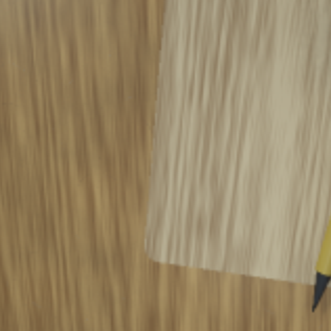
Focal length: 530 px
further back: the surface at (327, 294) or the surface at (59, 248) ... the surface at (59, 248)
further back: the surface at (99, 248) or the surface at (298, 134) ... the surface at (99, 248)
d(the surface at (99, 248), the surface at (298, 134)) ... 16.5 centimetres
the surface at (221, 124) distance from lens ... 36.5 centimetres
